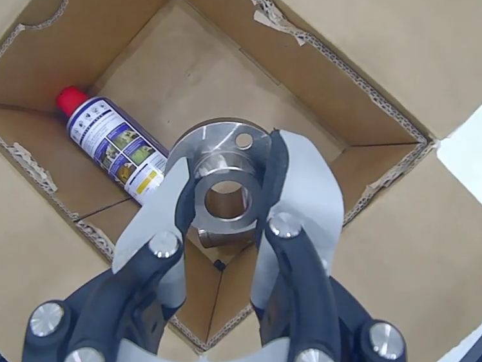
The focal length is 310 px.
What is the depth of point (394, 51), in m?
0.21
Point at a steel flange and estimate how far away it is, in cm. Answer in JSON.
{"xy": [215, 146], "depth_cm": 13.5}
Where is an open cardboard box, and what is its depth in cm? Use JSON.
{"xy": [358, 44], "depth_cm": 21.0}
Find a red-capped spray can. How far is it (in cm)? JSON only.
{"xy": [113, 142], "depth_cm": 33.5}
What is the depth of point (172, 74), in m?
0.39
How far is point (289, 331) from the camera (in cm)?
6.7
